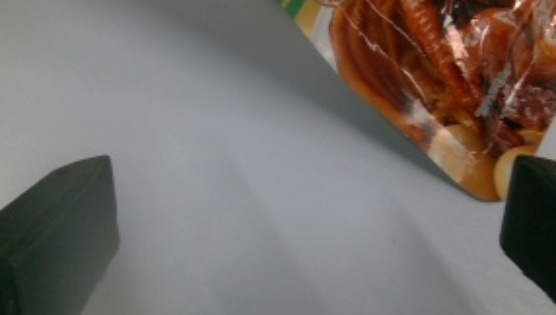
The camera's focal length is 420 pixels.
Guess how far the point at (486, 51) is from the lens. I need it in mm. Around 141 millimetres.
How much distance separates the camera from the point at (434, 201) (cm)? Around 13.1 centimetres.
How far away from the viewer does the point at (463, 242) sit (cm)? Around 12.5 centimetres.
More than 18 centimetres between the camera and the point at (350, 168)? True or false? False.
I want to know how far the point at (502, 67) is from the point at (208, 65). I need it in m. Around 0.103 metres.
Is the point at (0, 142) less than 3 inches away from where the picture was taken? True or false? False.
